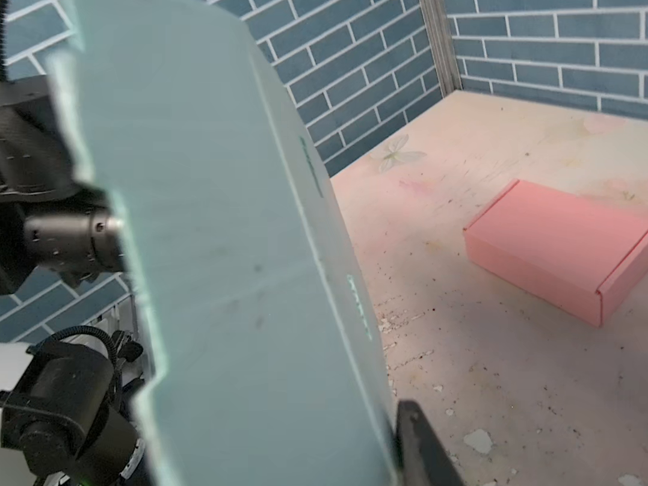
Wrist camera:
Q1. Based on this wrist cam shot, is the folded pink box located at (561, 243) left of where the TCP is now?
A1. nope

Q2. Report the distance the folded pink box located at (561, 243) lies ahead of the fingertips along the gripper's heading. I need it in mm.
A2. Roughly 275 mm ahead of the tips.

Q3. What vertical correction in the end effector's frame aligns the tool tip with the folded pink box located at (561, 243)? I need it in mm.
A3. It's 138 mm down.

